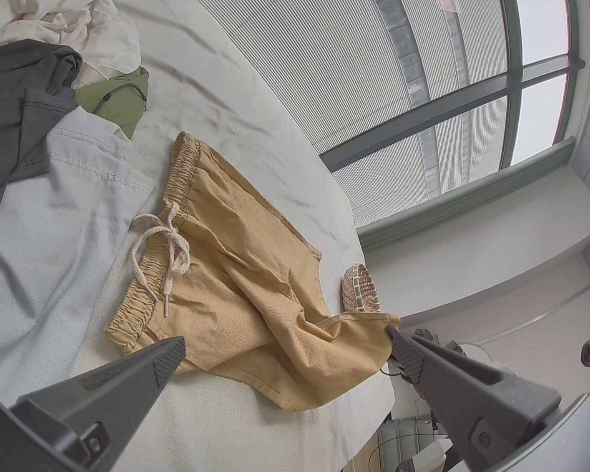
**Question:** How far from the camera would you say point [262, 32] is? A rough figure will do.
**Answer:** 813mm

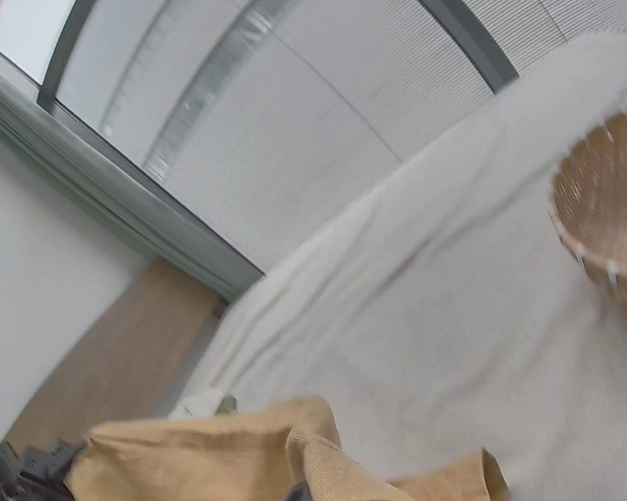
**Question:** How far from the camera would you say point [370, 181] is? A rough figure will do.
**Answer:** 1296mm

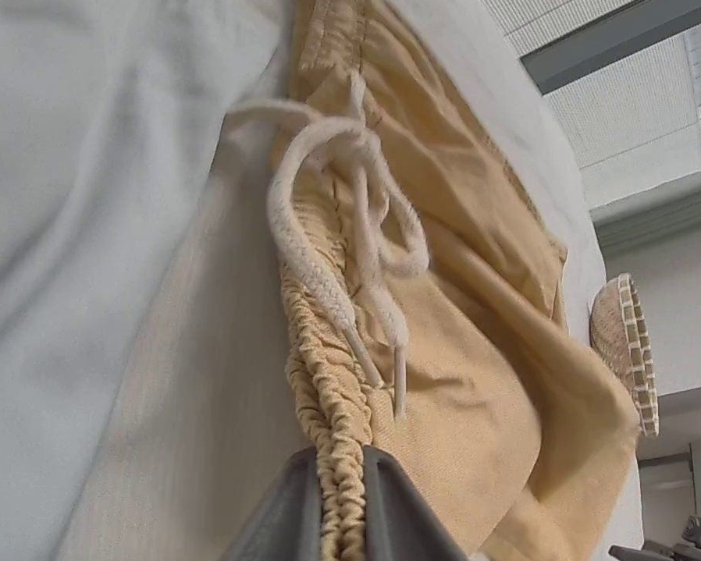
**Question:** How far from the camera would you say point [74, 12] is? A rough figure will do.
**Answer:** 77mm

